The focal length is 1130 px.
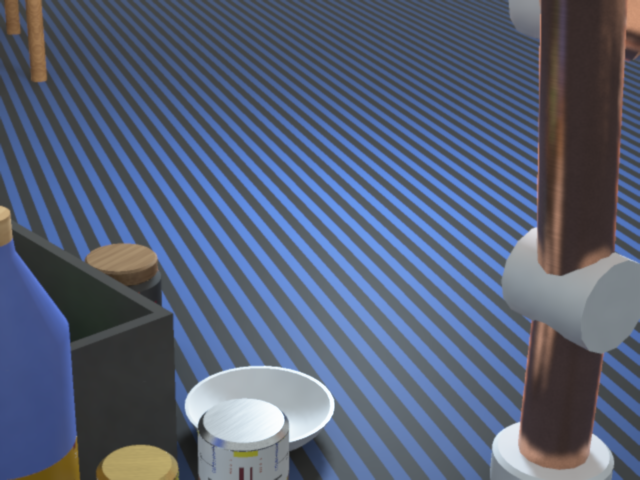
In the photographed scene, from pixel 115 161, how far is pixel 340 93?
0.517 m

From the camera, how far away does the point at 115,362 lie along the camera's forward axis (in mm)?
833

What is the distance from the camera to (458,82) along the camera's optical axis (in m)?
2.119

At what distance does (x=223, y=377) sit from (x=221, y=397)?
0.062 ft

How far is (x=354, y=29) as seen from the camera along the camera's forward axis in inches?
98.43

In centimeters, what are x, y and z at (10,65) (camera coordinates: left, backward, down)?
(58.8, -214.8, -33.2)

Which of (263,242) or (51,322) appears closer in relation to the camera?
(51,322)

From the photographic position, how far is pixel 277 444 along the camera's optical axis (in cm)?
79.6

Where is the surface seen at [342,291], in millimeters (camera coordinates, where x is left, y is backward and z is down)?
(-26, -1288, 59)

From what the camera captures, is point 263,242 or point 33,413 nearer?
point 33,413

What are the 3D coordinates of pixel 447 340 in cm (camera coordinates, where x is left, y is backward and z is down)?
(-13.4, -118.7, 10.6)

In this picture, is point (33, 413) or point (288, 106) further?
point (288, 106)

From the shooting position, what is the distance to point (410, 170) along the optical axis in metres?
1.666

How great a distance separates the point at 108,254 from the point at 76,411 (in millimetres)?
212

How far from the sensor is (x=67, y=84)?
6.688 ft

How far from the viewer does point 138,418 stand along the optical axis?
0.867 meters

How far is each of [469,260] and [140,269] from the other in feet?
1.712

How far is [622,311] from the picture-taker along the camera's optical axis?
0.861 metres

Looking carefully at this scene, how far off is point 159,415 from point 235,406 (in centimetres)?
8.4

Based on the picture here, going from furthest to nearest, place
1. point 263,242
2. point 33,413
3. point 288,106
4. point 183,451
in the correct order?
point 288,106, point 263,242, point 183,451, point 33,413

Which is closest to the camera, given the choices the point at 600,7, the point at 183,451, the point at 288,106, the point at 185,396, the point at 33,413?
the point at 33,413

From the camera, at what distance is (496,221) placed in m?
1.493

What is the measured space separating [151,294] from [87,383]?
0.592 ft
